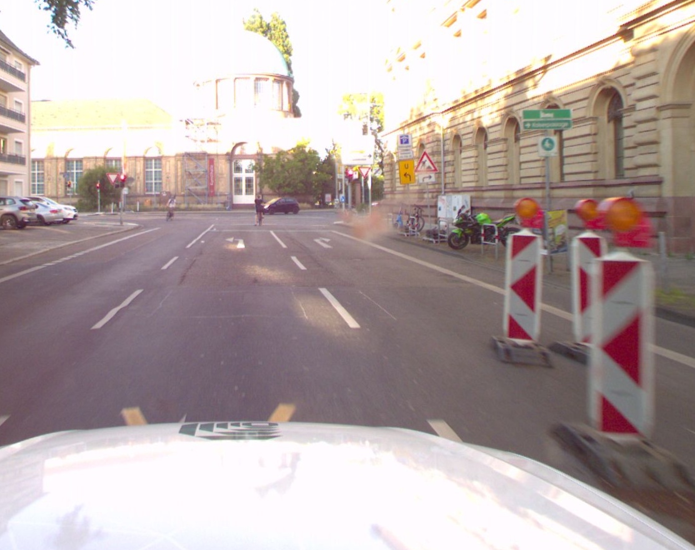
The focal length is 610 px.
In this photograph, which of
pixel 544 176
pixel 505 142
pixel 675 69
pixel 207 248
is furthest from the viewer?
pixel 505 142

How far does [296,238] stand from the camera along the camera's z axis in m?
23.8

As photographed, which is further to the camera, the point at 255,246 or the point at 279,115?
the point at 279,115

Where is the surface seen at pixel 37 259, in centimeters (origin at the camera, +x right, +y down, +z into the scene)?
(-879, -34, 1587)

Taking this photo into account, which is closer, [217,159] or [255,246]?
[255,246]

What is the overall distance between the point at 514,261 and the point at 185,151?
67.0 m

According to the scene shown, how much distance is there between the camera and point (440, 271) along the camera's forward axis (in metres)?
13.5

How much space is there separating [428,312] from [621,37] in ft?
41.1

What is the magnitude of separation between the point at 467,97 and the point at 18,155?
28.6m

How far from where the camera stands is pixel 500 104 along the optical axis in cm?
2484

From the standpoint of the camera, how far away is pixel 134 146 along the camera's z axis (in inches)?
2691

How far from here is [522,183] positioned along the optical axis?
81.9 ft

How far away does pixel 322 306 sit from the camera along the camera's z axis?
876cm

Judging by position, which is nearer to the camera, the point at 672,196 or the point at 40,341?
the point at 40,341

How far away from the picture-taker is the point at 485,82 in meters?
26.2

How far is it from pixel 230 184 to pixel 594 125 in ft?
181

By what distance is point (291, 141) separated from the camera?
7048 cm

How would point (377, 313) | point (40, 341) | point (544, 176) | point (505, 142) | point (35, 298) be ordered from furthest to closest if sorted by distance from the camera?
point (505, 142), point (544, 176), point (35, 298), point (377, 313), point (40, 341)

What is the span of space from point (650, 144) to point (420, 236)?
8.53 metres

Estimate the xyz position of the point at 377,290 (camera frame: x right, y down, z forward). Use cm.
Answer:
(39, 22, 1051)

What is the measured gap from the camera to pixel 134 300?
8.79 m

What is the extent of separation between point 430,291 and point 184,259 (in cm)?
719

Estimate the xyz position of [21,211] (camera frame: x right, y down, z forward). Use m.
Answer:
(-15.29, -2.79, 25.88)
